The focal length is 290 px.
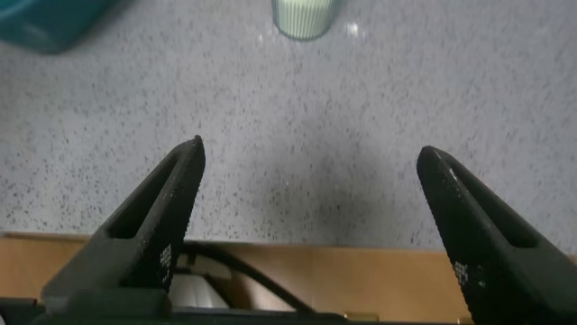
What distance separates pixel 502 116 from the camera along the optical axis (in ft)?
1.035

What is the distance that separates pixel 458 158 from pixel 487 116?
6.3 centimetres

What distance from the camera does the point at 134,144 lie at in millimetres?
297

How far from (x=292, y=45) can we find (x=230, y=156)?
0.150 metres

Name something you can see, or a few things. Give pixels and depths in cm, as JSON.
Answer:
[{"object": "cup", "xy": [306, 16], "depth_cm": 30.4}]

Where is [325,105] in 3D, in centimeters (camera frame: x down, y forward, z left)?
(-6.5, 31.5, -4.2)

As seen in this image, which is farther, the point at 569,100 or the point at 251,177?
the point at 569,100

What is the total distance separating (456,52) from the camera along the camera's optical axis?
0.339 meters

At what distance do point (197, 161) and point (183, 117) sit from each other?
0.214 m

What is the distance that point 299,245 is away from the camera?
0.272 metres

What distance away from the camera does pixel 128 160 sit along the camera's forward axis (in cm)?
29.2

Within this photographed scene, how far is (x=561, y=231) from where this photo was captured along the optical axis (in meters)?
0.280

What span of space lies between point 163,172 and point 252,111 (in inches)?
8.78

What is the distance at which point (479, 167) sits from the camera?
29.8cm

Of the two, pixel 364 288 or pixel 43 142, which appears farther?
pixel 43 142

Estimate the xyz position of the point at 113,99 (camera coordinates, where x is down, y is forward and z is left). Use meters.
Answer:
(-0.070, 0.312, 0.186)

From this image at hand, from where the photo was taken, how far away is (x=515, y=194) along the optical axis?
29.0 cm

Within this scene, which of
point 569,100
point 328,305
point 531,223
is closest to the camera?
point 328,305
